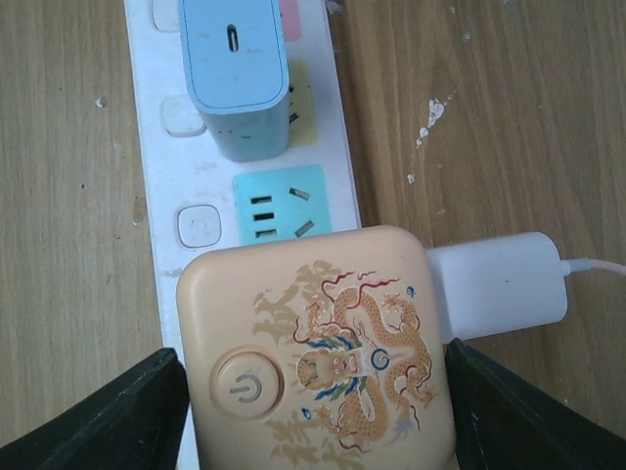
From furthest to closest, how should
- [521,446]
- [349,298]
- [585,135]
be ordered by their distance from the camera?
[585,135]
[349,298]
[521,446]

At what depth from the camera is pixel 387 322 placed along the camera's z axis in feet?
0.27

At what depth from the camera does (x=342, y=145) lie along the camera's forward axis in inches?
5.74

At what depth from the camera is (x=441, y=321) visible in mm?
101

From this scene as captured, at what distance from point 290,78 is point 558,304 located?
11.8cm

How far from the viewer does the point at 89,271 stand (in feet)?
0.54

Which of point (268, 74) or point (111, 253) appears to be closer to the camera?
point (268, 74)

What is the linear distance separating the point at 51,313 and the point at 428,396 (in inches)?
6.22

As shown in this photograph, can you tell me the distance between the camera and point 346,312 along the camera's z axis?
0.08m

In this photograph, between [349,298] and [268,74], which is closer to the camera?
[349,298]

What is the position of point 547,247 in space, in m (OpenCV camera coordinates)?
(0.065, 0.003, 0.106)

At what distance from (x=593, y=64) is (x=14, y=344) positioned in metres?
0.30

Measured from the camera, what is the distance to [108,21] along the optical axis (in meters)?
0.17

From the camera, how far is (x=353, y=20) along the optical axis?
0.600 ft

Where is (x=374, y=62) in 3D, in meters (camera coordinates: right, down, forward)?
(0.028, -0.083, 0.182)

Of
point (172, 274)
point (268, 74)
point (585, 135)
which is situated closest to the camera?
point (268, 74)

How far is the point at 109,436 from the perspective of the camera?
0.06 m

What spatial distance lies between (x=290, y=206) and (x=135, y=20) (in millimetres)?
93

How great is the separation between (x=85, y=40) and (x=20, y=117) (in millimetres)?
45

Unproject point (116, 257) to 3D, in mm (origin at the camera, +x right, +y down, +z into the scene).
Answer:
(-86, 9, 165)

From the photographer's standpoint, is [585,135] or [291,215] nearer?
[291,215]

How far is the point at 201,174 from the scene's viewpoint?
141 millimetres

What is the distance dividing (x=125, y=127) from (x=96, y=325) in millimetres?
87
